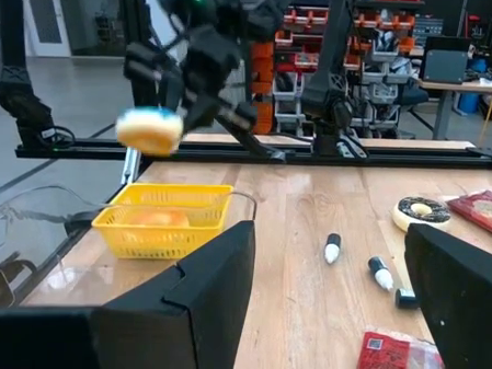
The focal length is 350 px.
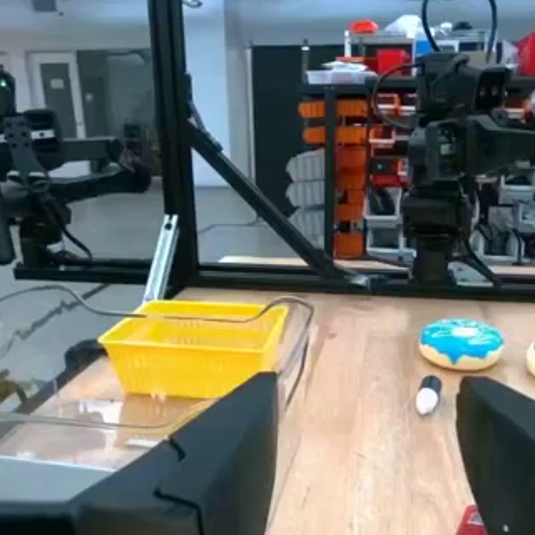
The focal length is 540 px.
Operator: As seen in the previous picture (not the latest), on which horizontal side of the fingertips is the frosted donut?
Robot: left
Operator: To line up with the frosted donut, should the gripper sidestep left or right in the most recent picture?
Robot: right
